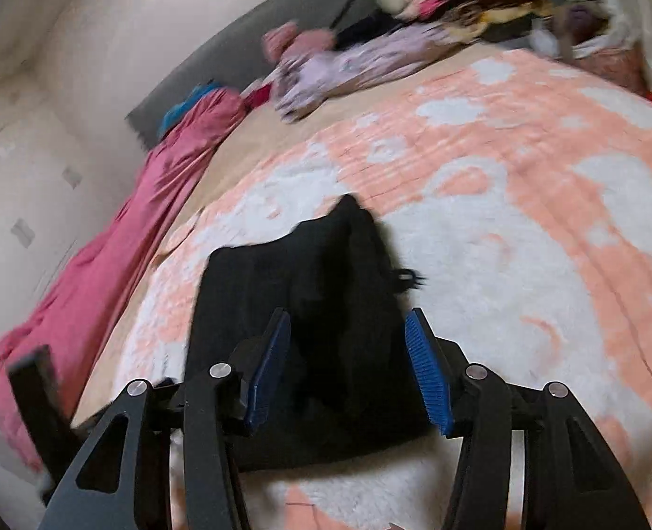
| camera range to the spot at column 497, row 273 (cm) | 19 |
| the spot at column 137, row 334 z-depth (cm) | 46 |
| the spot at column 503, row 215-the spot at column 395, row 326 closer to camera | spot at column 395, row 326 |
